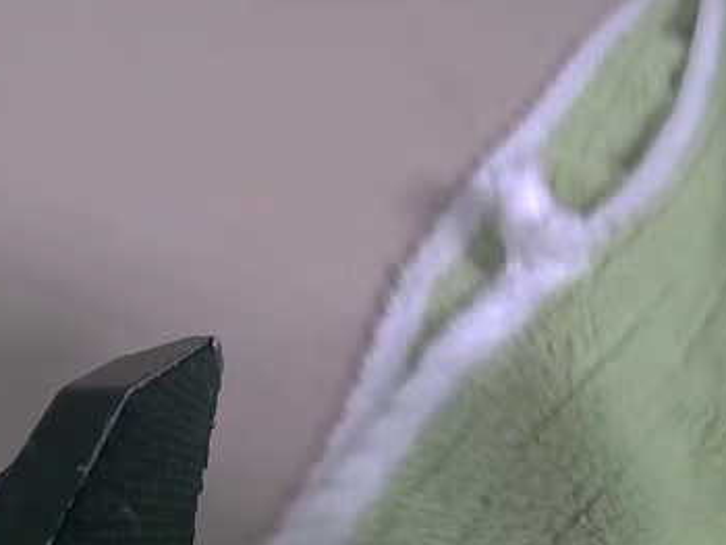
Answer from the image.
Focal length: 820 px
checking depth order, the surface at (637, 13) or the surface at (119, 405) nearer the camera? The surface at (119, 405)
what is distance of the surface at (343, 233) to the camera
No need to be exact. About 166 millimeters
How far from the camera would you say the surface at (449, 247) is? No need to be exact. About 163 millimeters
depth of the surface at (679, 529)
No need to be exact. About 131 millimeters
